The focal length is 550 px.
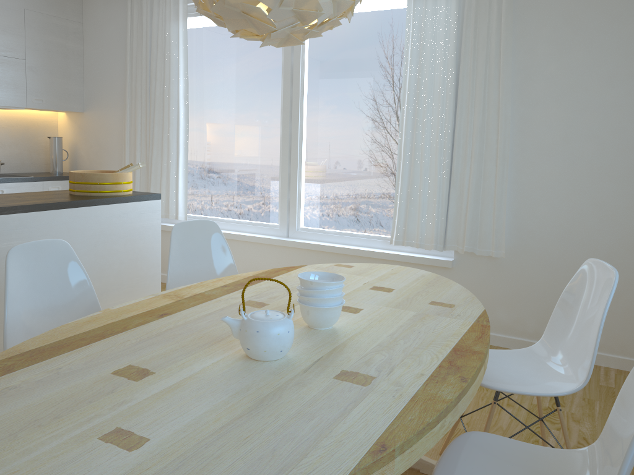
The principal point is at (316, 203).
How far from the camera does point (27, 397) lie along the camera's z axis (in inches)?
46.9

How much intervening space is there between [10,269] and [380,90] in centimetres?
278

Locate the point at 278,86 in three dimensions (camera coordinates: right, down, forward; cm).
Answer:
(-31, -94, 441)

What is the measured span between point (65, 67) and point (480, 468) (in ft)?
16.6

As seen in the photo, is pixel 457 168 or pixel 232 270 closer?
pixel 232 270

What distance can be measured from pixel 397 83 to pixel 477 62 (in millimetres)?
624

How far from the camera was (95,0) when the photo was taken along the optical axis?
5.18 metres

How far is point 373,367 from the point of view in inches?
55.5

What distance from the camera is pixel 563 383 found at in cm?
196

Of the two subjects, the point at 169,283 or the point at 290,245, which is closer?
the point at 169,283

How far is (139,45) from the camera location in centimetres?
488

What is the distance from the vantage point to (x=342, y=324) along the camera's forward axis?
5.72 feet

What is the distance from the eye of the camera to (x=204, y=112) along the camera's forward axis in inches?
188

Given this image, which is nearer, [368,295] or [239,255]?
[368,295]

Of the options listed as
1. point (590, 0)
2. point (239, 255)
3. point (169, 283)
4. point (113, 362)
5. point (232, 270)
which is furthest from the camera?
point (239, 255)

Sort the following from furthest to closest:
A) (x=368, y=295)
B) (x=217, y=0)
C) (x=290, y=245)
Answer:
1. (x=290, y=245)
2. (x=368, y=295)
3. (x=217, y=0)

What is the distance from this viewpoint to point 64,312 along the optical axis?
2.13m

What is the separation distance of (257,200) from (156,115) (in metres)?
1.18

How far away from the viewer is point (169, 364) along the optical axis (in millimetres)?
1389

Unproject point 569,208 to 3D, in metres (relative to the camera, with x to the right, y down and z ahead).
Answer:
(1.56, 0.03, 3.39)

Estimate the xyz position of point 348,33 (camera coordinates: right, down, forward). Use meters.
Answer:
(0.24, -1.26, 4.09)

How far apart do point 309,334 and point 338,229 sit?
2.63 meters

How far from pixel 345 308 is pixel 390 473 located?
0.90 m
